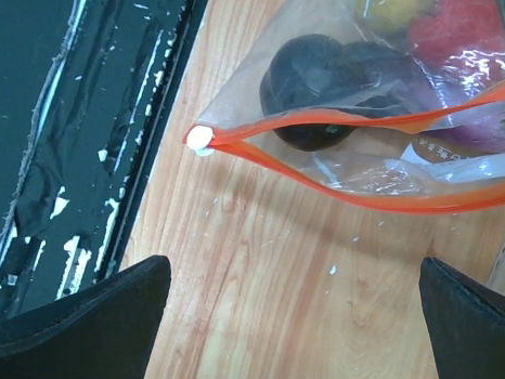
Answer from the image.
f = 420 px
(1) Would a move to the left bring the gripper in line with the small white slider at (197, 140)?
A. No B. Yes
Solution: B
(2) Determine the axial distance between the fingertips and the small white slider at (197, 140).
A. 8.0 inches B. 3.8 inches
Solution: B
